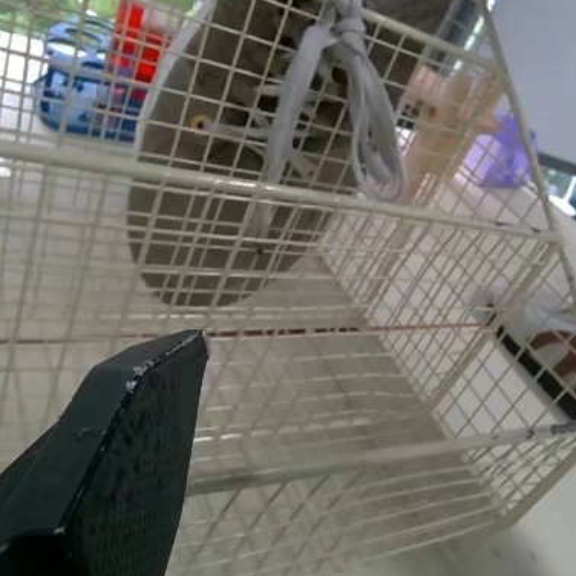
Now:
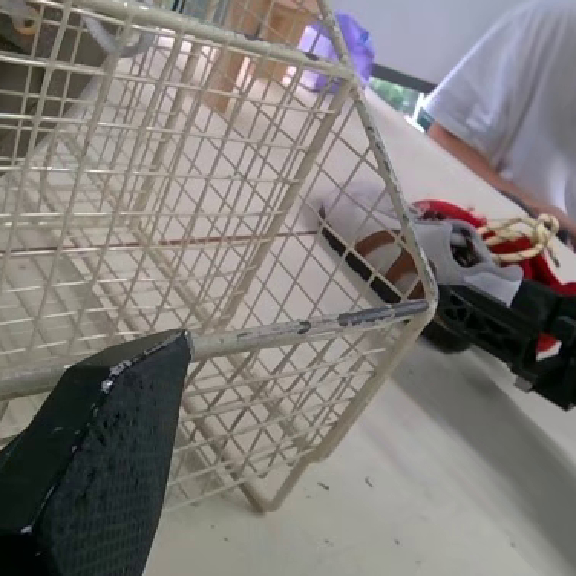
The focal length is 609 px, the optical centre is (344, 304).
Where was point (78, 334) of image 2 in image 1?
[321, 403]
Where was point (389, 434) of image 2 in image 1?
[554, 514]
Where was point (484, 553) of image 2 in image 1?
out of view
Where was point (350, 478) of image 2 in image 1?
[521, 548]
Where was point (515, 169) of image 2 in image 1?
out of view
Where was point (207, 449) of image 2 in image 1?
[412, 506]
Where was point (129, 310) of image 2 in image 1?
[352, 385]
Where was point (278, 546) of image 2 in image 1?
out of view
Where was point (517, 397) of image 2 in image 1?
out of view
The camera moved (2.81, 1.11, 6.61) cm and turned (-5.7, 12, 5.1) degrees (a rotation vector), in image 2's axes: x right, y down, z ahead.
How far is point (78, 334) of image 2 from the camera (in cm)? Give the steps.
In image 1: (321, 403)
Lens distortion: small
Without the rotation = (321, 403) rotated by (5.7, -12, -5.1) degrees = (198, 351)
Parallax in x = 198 − 78 = 120 px
Pixels from centre = 198 − 344 = -146 px
Depth = (focal length × move right − pixels from centre × move ahead) ÷ parallax = (609 × 2.81 − (-146) × 6.61) ÷ 120 = (1711.29 − (-965.06)) ÷ 120 = 2676.35 ÷ 120 = 22.3 cm
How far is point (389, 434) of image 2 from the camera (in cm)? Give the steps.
In image 1: (554, 514)
Lens distortion: small
Without the rotation = (554, 514) rotated by (5.7, -12, -5.1) degrees = (429, 427)
Parallax in x = 429 − 389 = 40 px
Pixels from centre = 429 − 344 = 85 px
Depth = (focal length × move right − pixels from centre × move ahead) ÷ parallax = (609 × 2.81 − 85 × 6.61) ÷ 40 = (1711.29 − 561.85) ÷ 40 = 1149.44 ÷ 40 = 28.7 cm
